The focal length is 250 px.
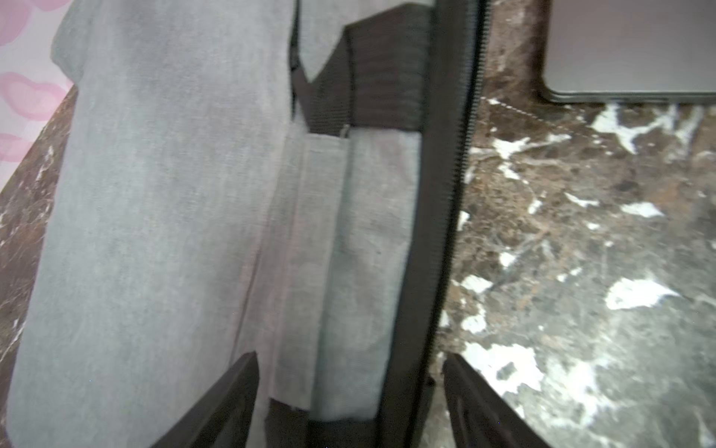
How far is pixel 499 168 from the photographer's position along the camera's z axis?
5.83 inches

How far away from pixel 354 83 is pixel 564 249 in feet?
0.44

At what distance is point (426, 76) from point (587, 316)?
0.439 feet

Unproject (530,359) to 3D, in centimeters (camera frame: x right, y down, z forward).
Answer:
(9.2, 6.5, 12.8)

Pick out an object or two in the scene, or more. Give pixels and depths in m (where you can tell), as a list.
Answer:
- bag (154, 232): 0.146 m
- black zipper (452, 193)

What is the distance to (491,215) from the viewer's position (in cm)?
14.5

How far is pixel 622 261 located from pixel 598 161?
0.163ft

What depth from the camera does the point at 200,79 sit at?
14.4cm

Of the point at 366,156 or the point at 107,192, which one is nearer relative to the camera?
the point at 366,156

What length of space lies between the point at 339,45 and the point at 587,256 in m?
0.16

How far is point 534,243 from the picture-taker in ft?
0.45

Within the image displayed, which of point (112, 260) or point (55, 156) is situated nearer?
point (112, 260)

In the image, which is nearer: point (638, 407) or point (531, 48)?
point (638, 407)

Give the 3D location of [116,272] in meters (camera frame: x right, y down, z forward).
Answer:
(-0.142, 0.028, 0.153)

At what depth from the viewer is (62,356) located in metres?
0.16

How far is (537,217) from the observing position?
0.452ft

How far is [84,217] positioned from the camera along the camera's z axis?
6.56 inches

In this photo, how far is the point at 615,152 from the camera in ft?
0.43
